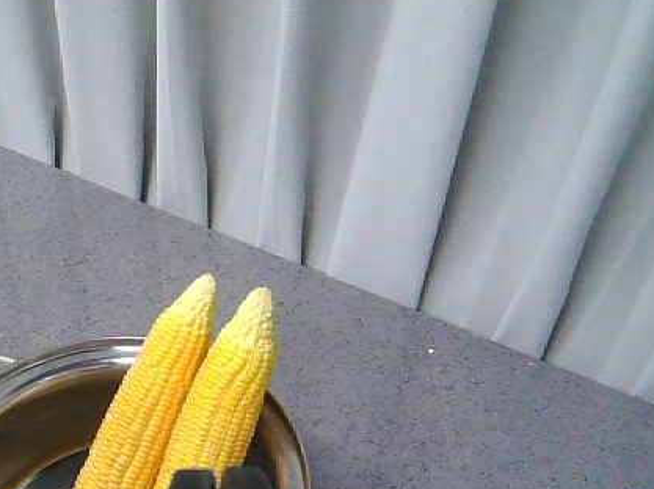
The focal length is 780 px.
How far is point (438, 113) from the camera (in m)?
0.635
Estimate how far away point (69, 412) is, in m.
0.554
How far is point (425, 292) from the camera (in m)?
0.768
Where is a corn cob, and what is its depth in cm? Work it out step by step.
Position in the image: (215, 425)
Edge pixels: (187, 399), (256, 424)
Apparent size = √((256 - 187)² + (424 - 399)²) = 73 px
True size ≈ 4.6 cm
Distance from the camera = focal length · true size / apparent size = 780 · 4.6 / 73 = 49.2 cm
